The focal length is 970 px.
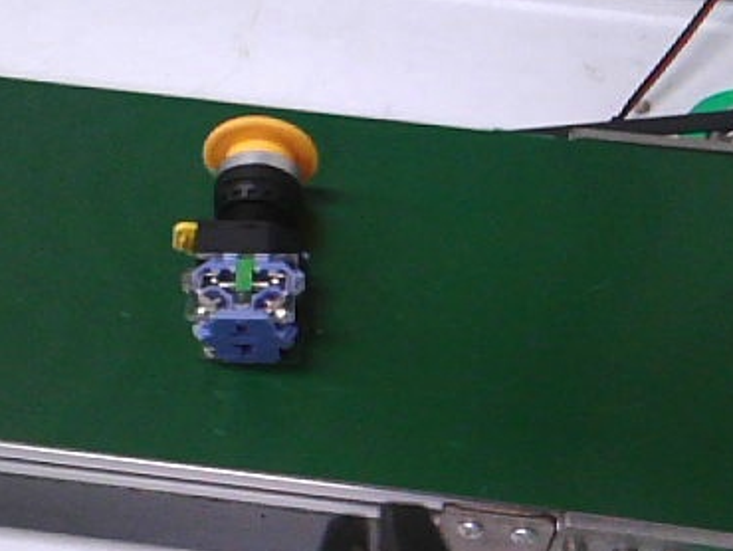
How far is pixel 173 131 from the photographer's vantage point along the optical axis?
34.2cm

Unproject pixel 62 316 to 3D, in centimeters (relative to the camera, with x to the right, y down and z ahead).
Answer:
(-9.4, 1.3, 30.2)

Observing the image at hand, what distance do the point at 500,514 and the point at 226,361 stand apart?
0.093 m

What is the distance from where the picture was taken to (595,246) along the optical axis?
1.043ft

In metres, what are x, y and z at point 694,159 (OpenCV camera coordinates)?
(0.113, -0.040, 0.337)

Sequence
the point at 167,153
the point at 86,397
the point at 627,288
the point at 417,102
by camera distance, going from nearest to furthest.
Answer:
the point at 86,397
the point at 627,288
the point at 167,153
the point at 417,102

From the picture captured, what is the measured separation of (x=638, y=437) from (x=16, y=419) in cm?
18.1

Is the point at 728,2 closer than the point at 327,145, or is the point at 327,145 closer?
the point at 327,145

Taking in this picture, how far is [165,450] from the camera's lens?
0.279m

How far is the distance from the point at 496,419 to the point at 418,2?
250 mm

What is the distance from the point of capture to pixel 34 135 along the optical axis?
341 millimetres

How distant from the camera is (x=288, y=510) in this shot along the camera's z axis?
28.3cm

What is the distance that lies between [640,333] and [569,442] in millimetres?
45

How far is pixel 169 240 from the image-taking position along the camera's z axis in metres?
0.317

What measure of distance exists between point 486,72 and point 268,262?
0.206m

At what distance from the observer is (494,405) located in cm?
28.7

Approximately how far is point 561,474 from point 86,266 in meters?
0.161

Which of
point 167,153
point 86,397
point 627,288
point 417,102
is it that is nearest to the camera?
point 86,397

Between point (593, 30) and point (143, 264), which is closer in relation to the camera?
point (143, 264)

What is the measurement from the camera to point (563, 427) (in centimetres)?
28.3

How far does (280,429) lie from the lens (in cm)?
28.3

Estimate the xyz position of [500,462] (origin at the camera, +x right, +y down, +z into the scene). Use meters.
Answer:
(0.039, 0.054, 0.277)

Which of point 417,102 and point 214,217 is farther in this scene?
point 417,102
